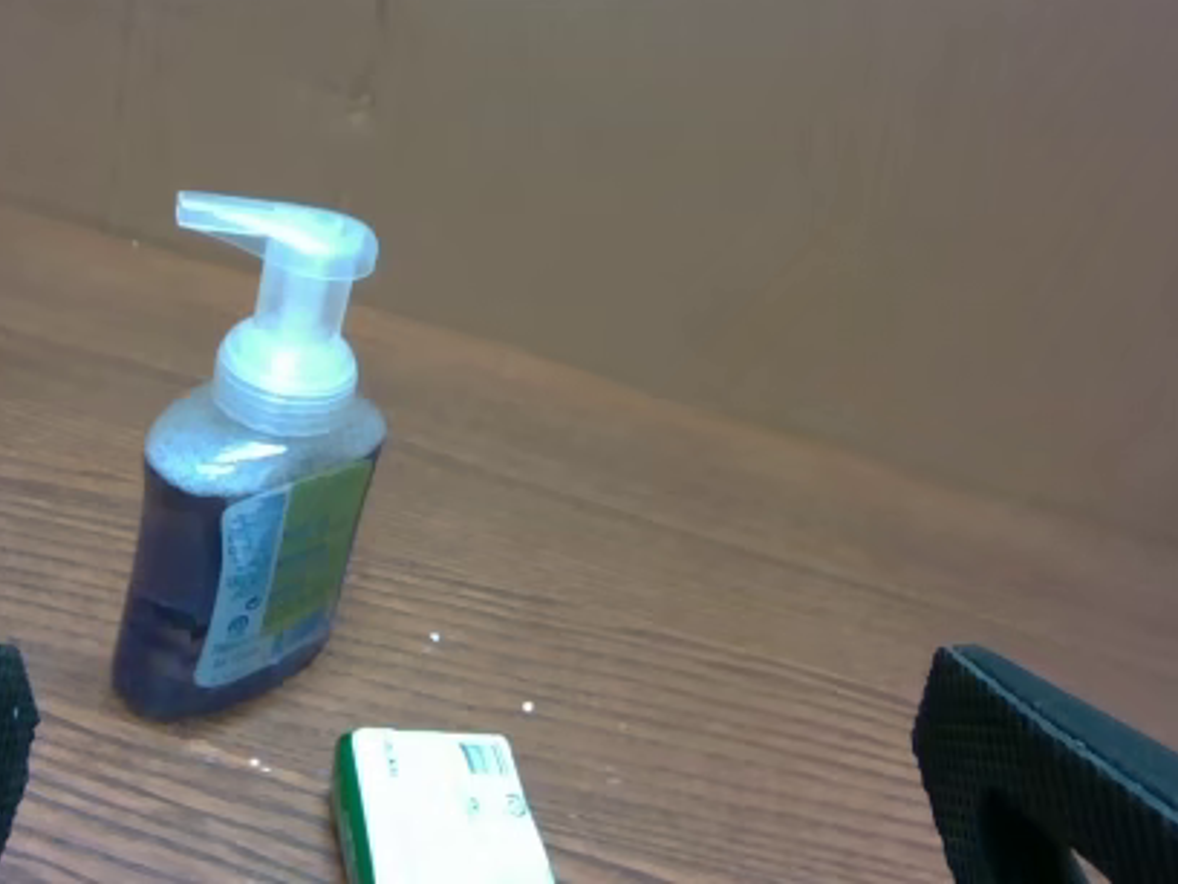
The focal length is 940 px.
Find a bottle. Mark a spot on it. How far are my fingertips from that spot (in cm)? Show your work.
Where the fingertips would meet: at (457, 704), depth ≈ 9.5 cm
Bottle: at (267, 440), depth ≈ 27.1 cm
Forward = object depth − fingertip depth = 27.1 − 9.5 = 17.6 cm
Right of the fingertips ≈ -5.5 cm
Down from the fingertips ≈ -1.2 cm
Total distance = √(forward² + right² + down²) = √(17.6² + (-5.5)² + (-1.2)²) = 18.5 cm
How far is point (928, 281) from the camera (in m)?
0.592
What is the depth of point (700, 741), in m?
0.359
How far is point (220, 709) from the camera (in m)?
0.308
